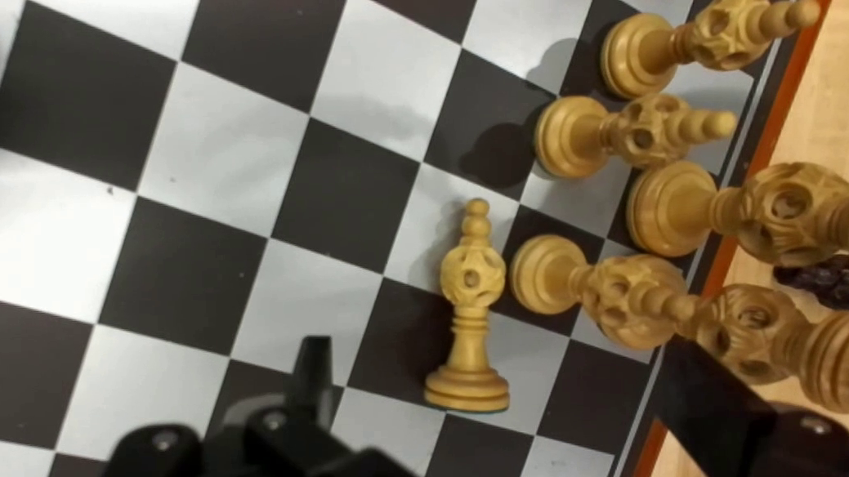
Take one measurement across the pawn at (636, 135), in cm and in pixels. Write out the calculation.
True size ≈ 1.9 cm
Opposite edges: (635, 100), (637, 166)
Apparent size = √((637 − 635)² + (166 − 100)²) = 66 px
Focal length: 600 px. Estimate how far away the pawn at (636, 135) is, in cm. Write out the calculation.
Depth = focal length × true size / apparent size = 600 × 1.9 / 66 = 17.3 cm
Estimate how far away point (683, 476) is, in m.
0.284
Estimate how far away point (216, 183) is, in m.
0.178
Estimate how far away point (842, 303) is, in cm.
27.6
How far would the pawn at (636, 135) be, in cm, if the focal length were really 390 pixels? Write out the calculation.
Depth = focal length × true size / apparent size = 390 × 1.9 / 66 = 11.2 cm
